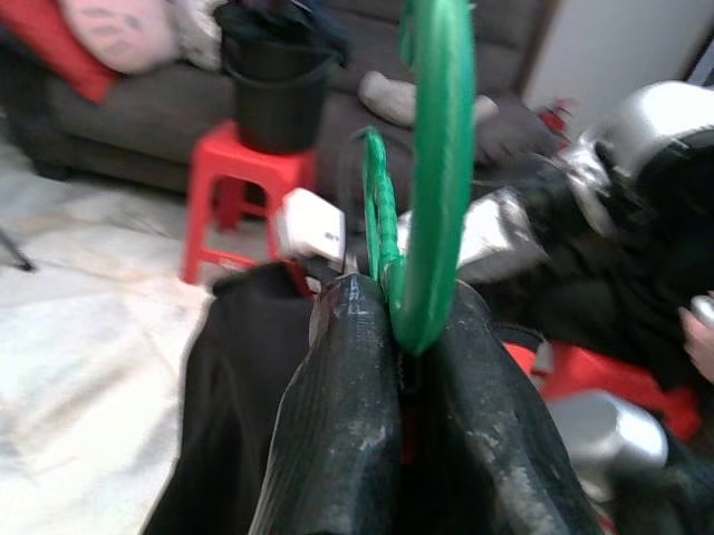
Q: Tell me the distance from the viewpoint to the surface at x=695, y=107. A rough figure will do. Use a full sentence.
A: The surface at x=695, y=107 lies at roughly 11 inches from the camera.
Q: The surface at x=567, y=158 and the surface at x=686, y=148: distance? A rough figure will do. Use a full sentence.
A: The 3D distance between the surface at x=567, y=158 and the surface at x=686, y=148 comes to 3 inches.
Q: The surface at x=116, y=378 is how far from the camera? A rough figure will do. Use a full sentence.
A: From where the picture was taken, the surface at x=116, y=378 is about 40 inches away.
Q: Tell me the distance between the camera and the surface at x=686, y=148. A rough figure will do. Use a full sentence.
A: The estimated depth of the surface at x=686, y=148 from the camera is 10 inches.
Q: how far away is the surface at x=208, y=166 from the camera in this shot
A rough figure will do. Use a full sentence.
A: The photo places the surface at x=208, y=166 at a depth of 47 inches.
